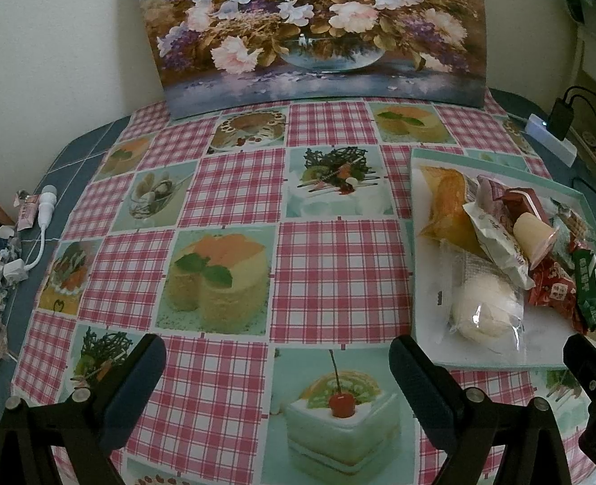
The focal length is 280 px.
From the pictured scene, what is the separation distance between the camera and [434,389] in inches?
2.77

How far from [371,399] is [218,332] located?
14.1cm

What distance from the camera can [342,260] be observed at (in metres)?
0.251

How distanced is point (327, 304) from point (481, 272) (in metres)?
0.134

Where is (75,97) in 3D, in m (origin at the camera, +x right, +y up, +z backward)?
(-0.574, 0.402, -0.474)

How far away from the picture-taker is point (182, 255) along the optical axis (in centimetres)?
27.6

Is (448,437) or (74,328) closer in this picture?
(448,437)

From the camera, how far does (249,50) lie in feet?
1.211

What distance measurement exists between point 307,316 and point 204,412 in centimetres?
12.1

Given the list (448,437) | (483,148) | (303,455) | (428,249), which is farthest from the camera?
(483,148)

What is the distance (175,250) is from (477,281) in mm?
293

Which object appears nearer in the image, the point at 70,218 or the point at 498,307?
the point at 498,307

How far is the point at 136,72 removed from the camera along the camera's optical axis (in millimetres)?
457

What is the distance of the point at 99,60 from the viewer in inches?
16.24

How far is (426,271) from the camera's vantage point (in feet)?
0.714

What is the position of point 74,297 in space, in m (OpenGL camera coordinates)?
(-0.288, -0.067, -0.264)

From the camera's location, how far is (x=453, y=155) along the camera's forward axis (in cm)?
27.6

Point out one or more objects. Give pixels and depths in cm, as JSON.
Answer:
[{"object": "bench", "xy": [340, 265], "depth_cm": 24.8}]
